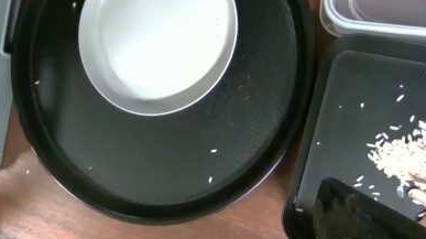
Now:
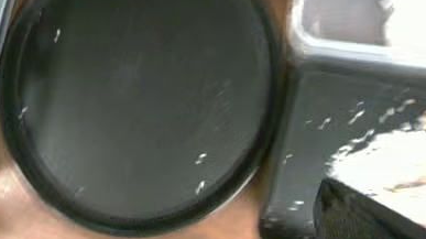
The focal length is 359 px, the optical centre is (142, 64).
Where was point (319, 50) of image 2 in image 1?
[356, 31]
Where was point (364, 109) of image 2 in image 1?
[405, 93]
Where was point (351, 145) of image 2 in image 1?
[388, 133]
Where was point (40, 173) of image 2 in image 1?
[58, 157]
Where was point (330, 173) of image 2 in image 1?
[364, 162]
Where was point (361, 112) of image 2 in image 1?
[401, 97]
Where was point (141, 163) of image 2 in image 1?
[159, 149]
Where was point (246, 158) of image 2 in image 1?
[270, 145]
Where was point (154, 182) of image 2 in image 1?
[173, 168]
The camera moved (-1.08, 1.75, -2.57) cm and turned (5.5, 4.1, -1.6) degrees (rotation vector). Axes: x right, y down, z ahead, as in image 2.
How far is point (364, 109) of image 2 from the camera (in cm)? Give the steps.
Same point in image 1: (405, 93)
Lens distortion: small
Without the rotation = (405, 93) rotated by (-5.5, -4.1, 1.6) degrees = (369, 133)
Parallax in y = 133 - 109 = 24 px
Pixels from centre = 133 - 64 = 69 px
Depth = (focal length * move down - pixels from centre * move ahead) / parallax = (359 * 1.75 - 69 * (-2.57)) / 24 = (628.25 - (-177.33)) / 24 = 805.58 / 24 = 33.6 cm
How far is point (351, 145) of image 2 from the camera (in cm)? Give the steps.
Same point in image 1: (388, 133)
Lens distortion: small
Without the rotation = (388, 133) rotated by (-5.5, -4.1, 1.6) degrees = (355, 172)
Parallax in y = 172 - 145 = 27 px
Pixels from centre = 172 - 64 = 108 px
Depth = (focal length * move down - pixels from centre * move ahead) / parallax = (359 * 1.75 - 108 * (-2.57)) / 27 = (628.25 - (-277.56)) / 27 = 905.81 / 27 = 33.5 cm
